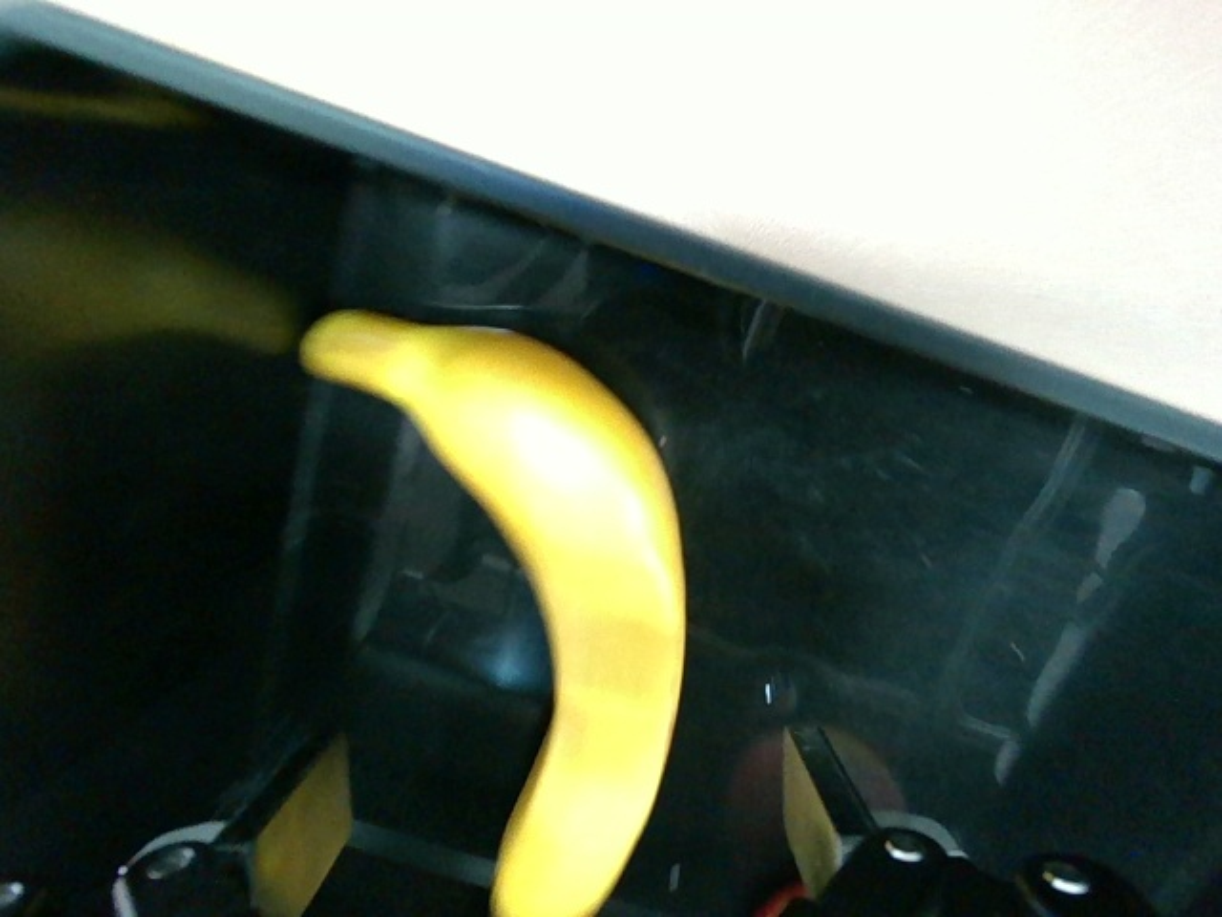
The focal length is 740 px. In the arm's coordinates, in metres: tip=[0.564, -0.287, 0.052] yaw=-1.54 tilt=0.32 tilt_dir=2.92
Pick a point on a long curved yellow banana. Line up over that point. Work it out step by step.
Long curved yellow banana: pixel (554, 457)
Going straight down, the gripper lands at: (581, 685)
Offset right in the image ≈ -0.004 m
Offset up in the image ≈ 0.059 m
Image right, in the arm's axes = (cos(yaw), sin(yaw)) = (cos(-1.54), sin(-1.54)) = (0.031, -1.000)
Image up, in the arm's axes = (-sin(yaw), cos(yaw)) = (1.000, 0.031)
Move = offset right × image right + offset up × image up = -0.004 × (0.031, -1.000) + 0.059 × (1.000, 0.031) = (0.059, 0.006) m
Goal = tip + move = (0.564, -0.287) + (0.059, 0.006) = (0.623, -0.281) m
Length of the move = √(0.059² + 0.006²) = 0.059 m
Lined up before the move (within 0.02 m)? 0.059 ≥ 0.02, so no
